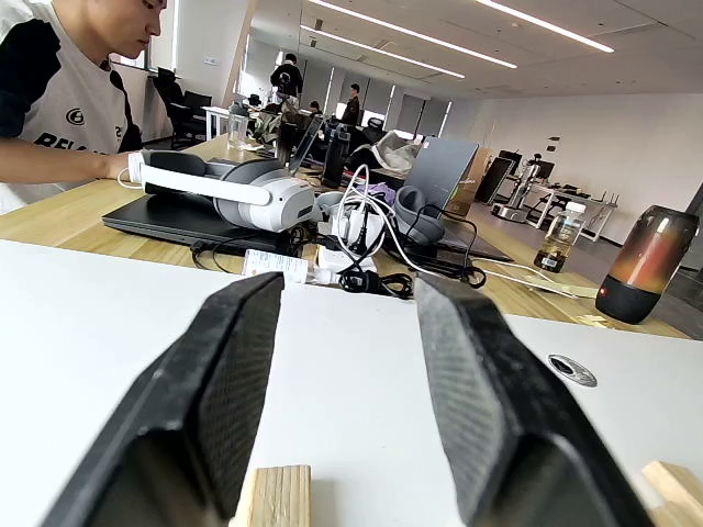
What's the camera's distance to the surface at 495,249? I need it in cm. 90.8
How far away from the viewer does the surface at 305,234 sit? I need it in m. 0.616
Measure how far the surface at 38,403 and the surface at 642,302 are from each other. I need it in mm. 853
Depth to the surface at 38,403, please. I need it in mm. 215
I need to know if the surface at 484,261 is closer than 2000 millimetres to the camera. yep
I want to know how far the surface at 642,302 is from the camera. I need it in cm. 62.2
